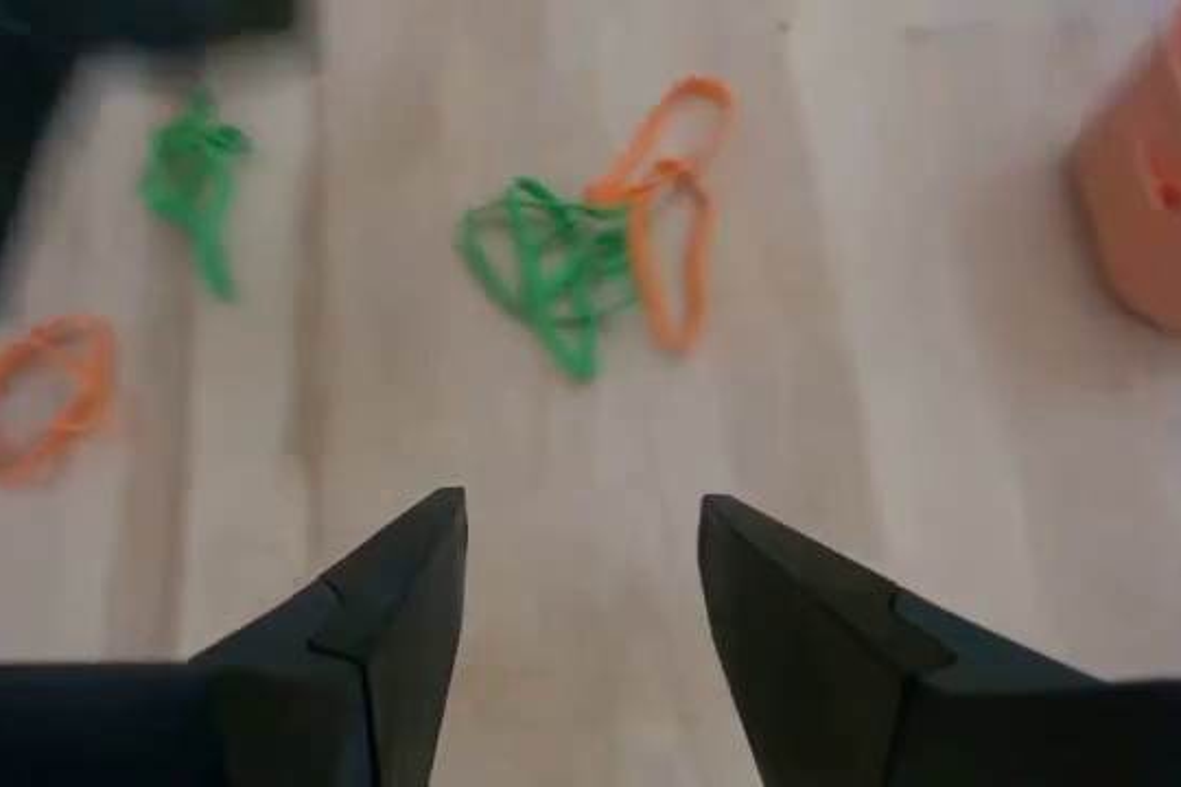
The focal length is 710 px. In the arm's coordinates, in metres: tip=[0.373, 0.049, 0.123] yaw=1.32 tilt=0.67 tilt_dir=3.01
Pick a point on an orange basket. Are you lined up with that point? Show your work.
Orange basket: pixel (1144, 154)
Going straight down, the gripper lands at: (594, 569)
Gap right in the image ~ 0.175 m
Gap up in the image ~ 0.123 m
Image right, in the arm's axes = (cos(yaw), sin(yaw)) = (cos(1.32), sin(1.32)) = (0.248, 0.969)
Image up, in the arm's axes = (-sin(yaw), cos(yaw)) = (-0.969, 0.248)
Move = gap right * image right + gap up * image up = 0.175 * (0.248, 0.969) + 0.123 * (-0.969, 0.248) = (-0.076, 0.200) m
New position = tip + move = (0.373, 0.049) + (-0.076, 0.200) = (0.297, 0.249) m
Length of the move = sqrt((-0.076)**2 + 0.200**2) = 0.214 m
Lined up (within 0.02 m)? 0.214 >= 0.02, so no
